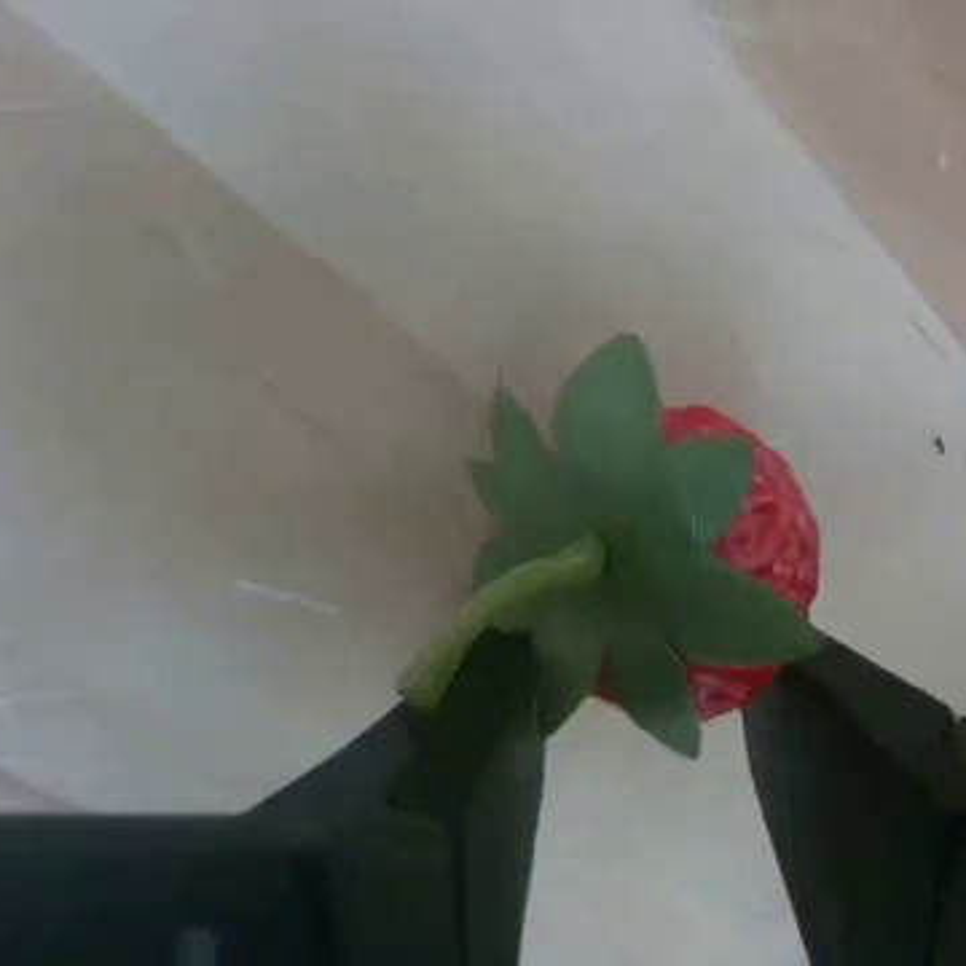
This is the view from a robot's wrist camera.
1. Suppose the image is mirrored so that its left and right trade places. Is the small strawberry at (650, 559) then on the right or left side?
Left.
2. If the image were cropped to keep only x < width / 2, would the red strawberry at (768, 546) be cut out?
Yes.
